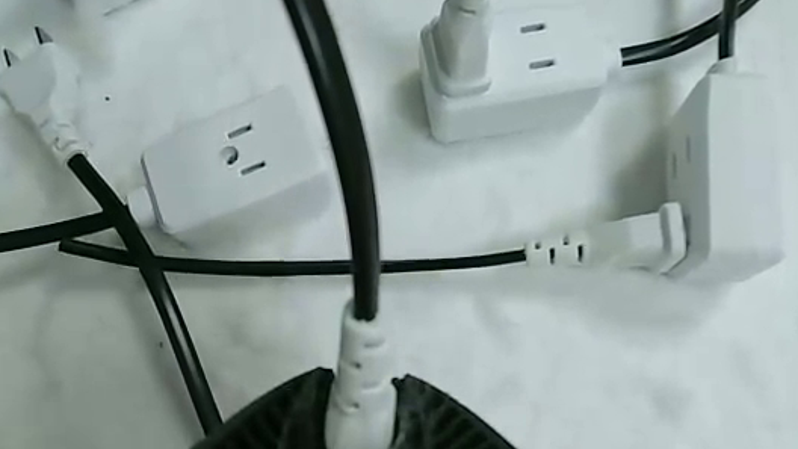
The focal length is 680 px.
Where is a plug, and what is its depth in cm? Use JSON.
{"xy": [37, 85], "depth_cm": 20.8}
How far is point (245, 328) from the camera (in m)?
0.190
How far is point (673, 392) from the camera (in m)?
0.176
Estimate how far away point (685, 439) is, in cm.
17.3
